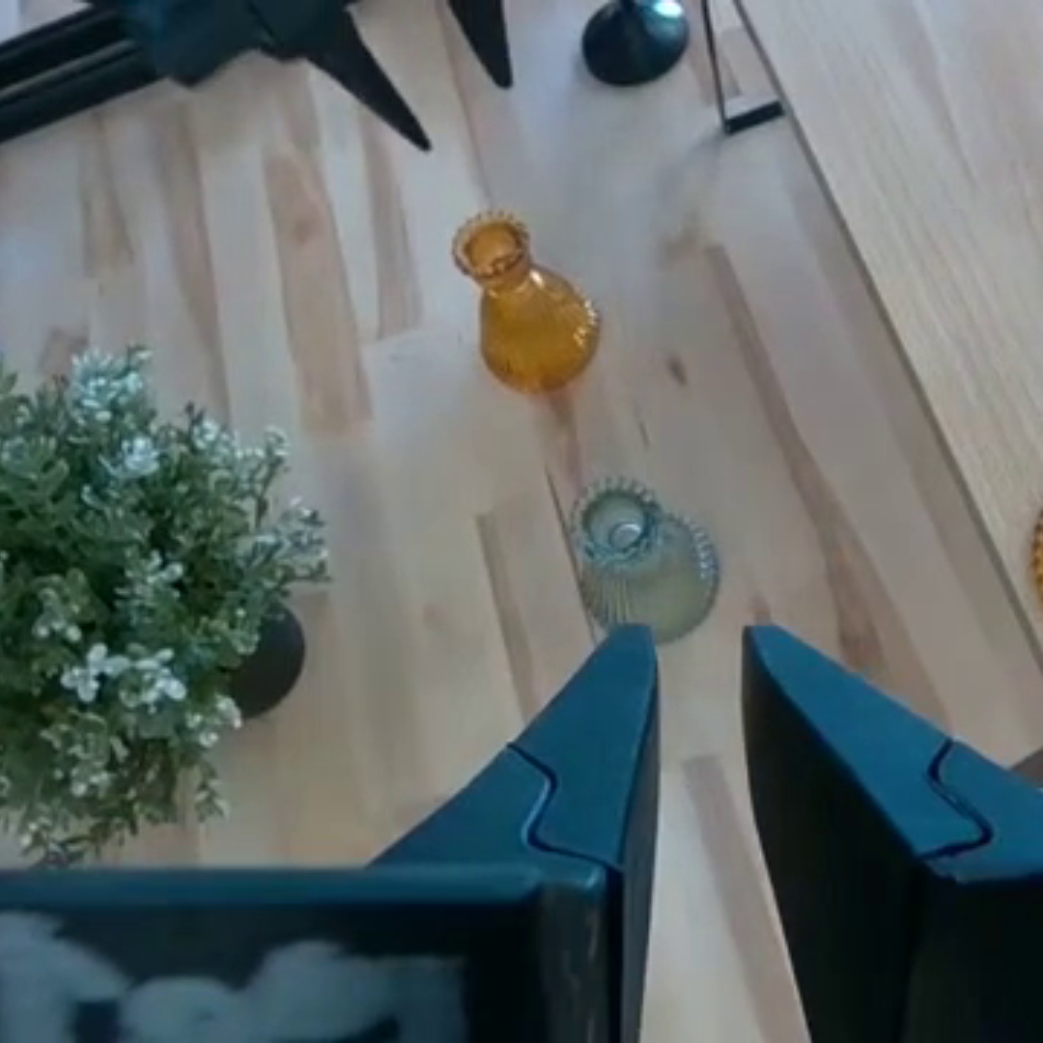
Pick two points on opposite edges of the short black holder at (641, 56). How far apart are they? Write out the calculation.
True size ~ 6.4 cm
Edges: (583, 43), (685, 43)
Size in pixels = 685 - 583 = 102 px
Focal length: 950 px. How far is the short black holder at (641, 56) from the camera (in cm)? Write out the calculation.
Depth = focal length * true size / size in pixels = 950 * 6.4 / 102 = 59.6 cm
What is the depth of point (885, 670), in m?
0.44
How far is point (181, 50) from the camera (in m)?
0.31
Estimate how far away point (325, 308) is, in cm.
57.6
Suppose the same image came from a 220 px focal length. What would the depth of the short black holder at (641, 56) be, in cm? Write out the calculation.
Depth = focal length * true size / size in pixels = 220 * 6.4 / 102 = 13.8 cm
